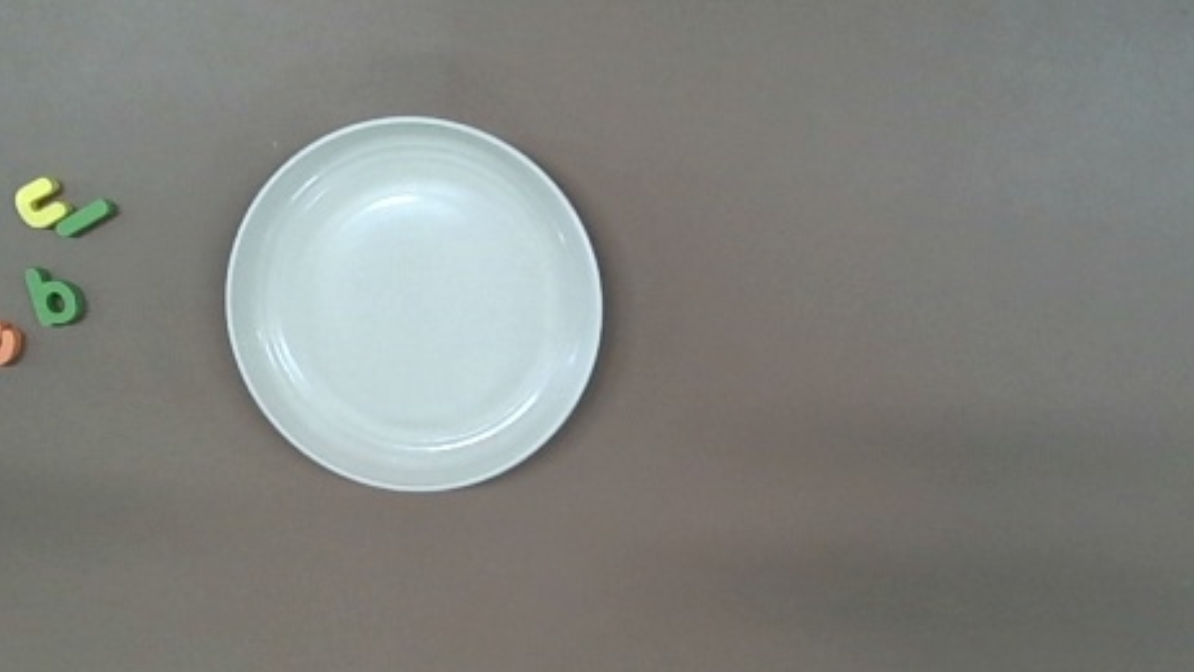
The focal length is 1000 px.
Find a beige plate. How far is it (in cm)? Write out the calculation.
Pixel: (414, 303)
Edges: (226, 304), (603, 304)
Apparent size = 603 - 226 = 377 px
Physical size: about 20.3 cm
Distance from the camera = focal length * physical size / apparent size = 1000 * 20.3 / 377 = 53.8 cm
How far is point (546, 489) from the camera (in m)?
0.574
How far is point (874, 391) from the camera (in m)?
0.556
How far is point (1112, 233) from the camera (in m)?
0.534
